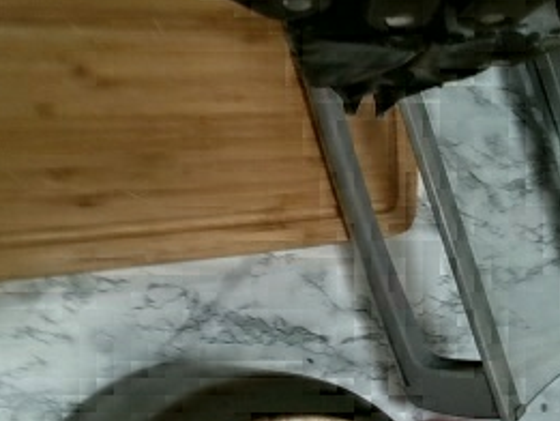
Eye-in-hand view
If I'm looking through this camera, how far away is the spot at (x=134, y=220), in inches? ~13.9 inches
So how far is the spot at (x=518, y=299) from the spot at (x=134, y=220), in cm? ~28.1 centimeters
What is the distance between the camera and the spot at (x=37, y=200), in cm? ~33.5 centimeters
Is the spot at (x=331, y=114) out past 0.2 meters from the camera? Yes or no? yes
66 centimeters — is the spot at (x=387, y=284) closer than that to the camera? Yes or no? yes
